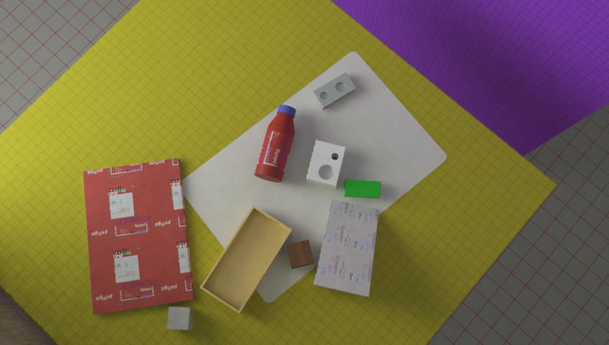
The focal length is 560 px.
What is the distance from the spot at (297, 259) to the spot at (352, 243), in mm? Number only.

88

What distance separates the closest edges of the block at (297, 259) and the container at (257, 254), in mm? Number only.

5

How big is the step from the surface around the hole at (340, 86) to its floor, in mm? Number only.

5

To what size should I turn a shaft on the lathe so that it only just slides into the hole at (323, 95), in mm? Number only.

14

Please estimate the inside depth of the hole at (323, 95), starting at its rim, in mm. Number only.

5

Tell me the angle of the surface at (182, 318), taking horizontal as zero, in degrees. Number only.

0

